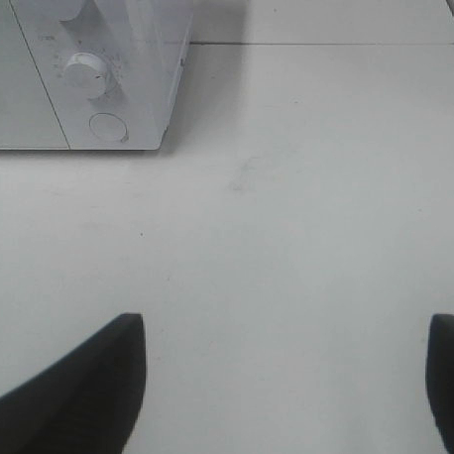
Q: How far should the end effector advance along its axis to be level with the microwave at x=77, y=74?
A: approx. 35.2 centimetres
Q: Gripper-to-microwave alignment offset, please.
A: 17.6 centimetres to the left and 3.4 centimetres up
